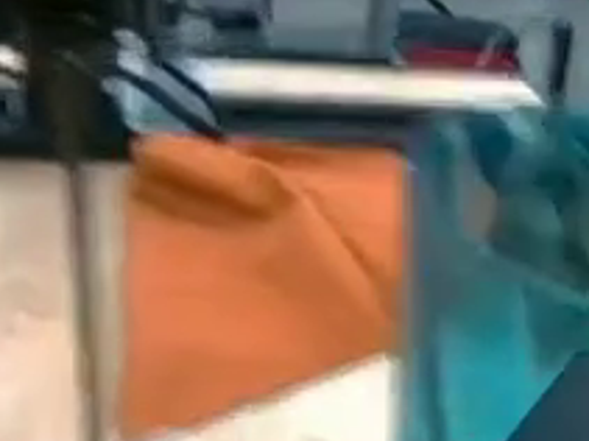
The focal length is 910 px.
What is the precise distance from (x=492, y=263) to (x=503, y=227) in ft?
0.156

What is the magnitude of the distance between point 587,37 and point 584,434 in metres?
4.350

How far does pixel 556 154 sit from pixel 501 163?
15 mm

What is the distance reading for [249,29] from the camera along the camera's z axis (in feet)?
7.654

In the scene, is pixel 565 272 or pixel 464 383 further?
pixel 565 272

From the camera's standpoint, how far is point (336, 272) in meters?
0.473

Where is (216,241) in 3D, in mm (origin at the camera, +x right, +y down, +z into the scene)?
(-38, 11, 512)

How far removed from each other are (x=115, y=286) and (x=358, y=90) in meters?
0.315

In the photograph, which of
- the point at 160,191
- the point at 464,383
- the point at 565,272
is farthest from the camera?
the point at 160,191

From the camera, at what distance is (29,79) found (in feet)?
1.938

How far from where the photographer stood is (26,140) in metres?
0.595

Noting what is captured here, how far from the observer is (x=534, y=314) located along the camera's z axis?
134 millimetres

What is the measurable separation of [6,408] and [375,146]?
0.316 metres

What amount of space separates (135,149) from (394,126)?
20.6 centimetres

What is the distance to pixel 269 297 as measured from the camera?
0.469m

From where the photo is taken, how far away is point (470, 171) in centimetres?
18.0

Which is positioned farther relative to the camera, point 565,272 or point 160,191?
point 160,191

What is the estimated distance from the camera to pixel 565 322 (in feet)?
0.428

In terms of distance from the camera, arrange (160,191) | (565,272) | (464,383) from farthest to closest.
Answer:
(160,191)
(565,272)
(464,383)

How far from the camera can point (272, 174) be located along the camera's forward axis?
53.7cm

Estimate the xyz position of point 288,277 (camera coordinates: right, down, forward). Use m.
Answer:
(0.000, 0.029, 0.480)

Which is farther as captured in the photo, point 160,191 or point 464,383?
point 160,191

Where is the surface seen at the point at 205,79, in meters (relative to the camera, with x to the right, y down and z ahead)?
(-0.062, -0.106, 0.720)
